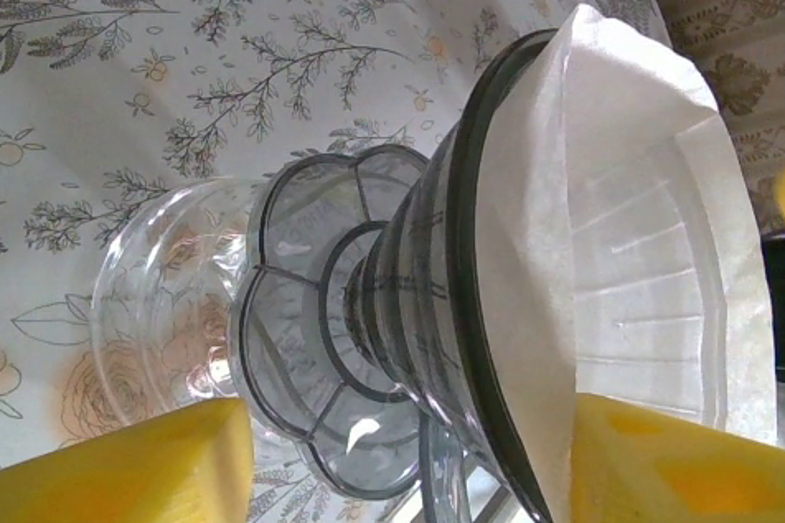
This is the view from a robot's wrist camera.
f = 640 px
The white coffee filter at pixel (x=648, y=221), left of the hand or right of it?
right
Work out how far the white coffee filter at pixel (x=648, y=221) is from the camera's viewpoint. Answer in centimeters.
16.2
